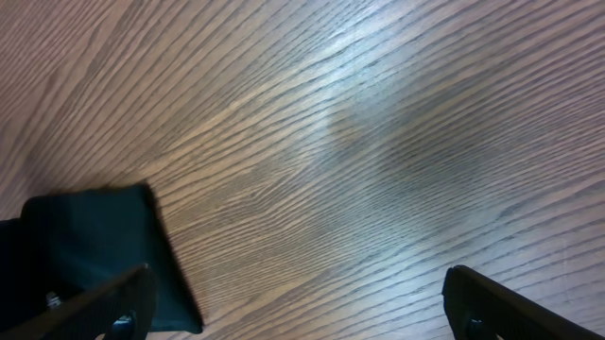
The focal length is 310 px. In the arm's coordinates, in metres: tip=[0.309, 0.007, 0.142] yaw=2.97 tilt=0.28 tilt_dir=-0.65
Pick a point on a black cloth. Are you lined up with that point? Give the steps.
Black cloth: pixel (91, 230)
Spot straight below the gripper: (350, 158)
Gap right in the image ~ -0.261 m
Gap up in the image ~ -0.094 m
Image right, in the arm's axes = (cos(yaw), sin(yaw)) = (cos(2.97), sin(2.97)) = (-0.985, 0.171)
Image up, in the arm's axes = (-sin(yaw), cos(yaw)) = (-0.171, -0.985)
Move = gap right * image right + gap up * image up = -0.261 * (-0.985, 0.171) + (-0.094) * (-0.171, -0.985) = (0.273, 0.048) m
Target = tip + move = (0.309, 0.007) + (0.273, 0.048) = (0.582, 0.055) m
Length of the move = sqrt(0.273**2 + 0.048**2) = 0.277 m
Lined up (within 0.02 m)? 0.277 >= 0.02, so no
